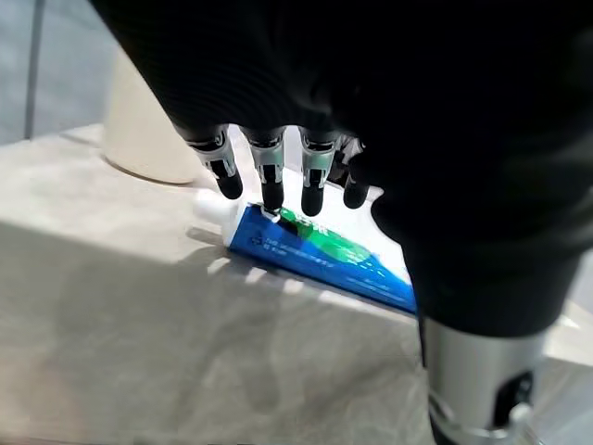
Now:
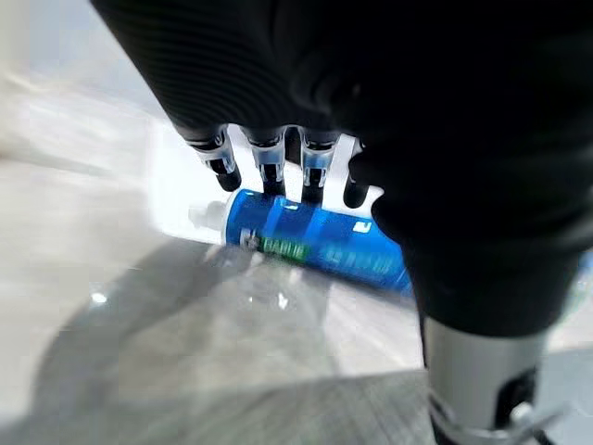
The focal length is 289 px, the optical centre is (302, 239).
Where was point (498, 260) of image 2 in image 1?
on the gripper
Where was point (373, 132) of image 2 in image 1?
on the gripper
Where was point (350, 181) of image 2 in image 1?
on the gripper
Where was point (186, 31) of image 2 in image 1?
on the gripper
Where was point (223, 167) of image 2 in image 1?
on the gripper
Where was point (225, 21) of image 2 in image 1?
on the gripper
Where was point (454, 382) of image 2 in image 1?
on the gripper
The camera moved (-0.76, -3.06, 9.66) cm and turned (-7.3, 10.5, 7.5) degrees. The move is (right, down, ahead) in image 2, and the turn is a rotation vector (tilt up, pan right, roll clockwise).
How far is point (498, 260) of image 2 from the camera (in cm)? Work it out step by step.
Same point in image 1: it moves with the camera, so can't triangulate
Depth ≈ 5.3 cm
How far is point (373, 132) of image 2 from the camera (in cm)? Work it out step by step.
Same point in image 1: it moves with the camera, so can't triangulate
Depth ≈ 6.0 cm
